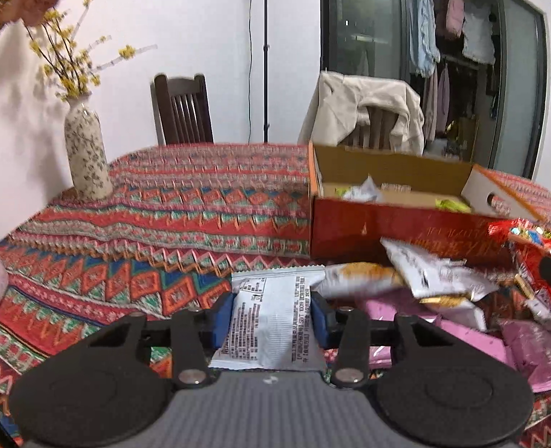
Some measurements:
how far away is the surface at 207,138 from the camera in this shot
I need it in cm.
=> ~114.7 centimetres
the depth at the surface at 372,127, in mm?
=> ~1161 millimetres
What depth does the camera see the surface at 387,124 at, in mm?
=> ~1135 millimetres
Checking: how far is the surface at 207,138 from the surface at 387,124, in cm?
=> ~84.0 centimetres
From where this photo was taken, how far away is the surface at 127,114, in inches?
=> ~25.3 inches
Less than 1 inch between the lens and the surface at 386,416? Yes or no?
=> No
